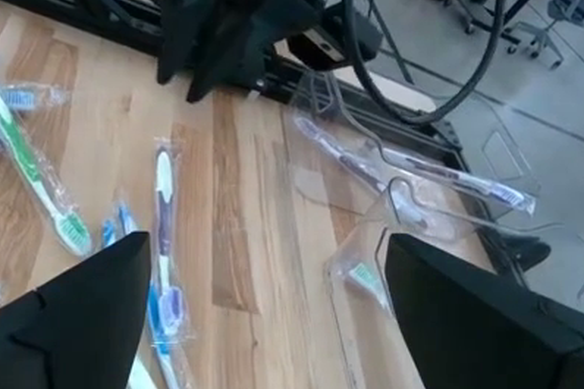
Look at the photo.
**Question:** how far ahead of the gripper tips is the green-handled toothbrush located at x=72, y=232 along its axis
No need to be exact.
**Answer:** approx. 0.21 m

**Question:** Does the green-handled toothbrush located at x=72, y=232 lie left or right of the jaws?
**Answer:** left

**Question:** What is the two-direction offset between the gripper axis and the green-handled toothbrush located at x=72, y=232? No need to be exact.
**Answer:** left by 0.12 m, down by 0.11 m

